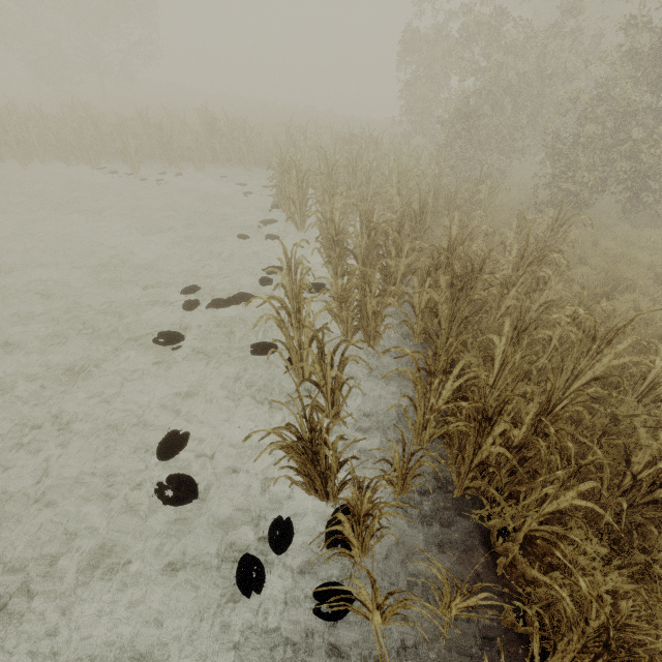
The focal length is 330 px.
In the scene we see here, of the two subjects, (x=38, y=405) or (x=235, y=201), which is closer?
(x=38, y=405)

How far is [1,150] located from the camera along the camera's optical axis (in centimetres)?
1342

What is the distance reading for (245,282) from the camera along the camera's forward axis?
7832mm

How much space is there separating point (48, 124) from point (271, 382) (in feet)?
49.1

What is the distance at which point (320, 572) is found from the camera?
3.41 m

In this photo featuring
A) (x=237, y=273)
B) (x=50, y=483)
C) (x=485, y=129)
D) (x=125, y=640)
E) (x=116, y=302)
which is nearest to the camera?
(x=125, y=640)

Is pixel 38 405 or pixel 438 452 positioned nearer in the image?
pixel 438 452

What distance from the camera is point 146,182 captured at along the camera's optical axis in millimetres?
12766

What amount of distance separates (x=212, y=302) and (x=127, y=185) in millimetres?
9212

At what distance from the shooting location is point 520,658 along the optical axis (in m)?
2.86

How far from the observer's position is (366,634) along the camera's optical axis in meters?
3.03

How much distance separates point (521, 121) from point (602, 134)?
303 cm

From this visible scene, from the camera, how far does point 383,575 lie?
3.36 metres

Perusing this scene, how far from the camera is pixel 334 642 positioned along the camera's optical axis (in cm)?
300

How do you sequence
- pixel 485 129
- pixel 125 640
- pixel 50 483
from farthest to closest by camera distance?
pixel 485 129 → pixel 50 483 → pixel 125 640

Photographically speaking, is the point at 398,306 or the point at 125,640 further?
the point at 398,306

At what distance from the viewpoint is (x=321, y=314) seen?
687 centimetres

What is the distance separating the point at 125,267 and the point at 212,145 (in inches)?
360

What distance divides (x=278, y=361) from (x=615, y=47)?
10.7 meters

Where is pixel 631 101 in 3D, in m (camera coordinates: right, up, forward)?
(6.88, 5.25, 7.58)

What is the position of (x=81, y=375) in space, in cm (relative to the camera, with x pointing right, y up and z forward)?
(-417, -75, 552)
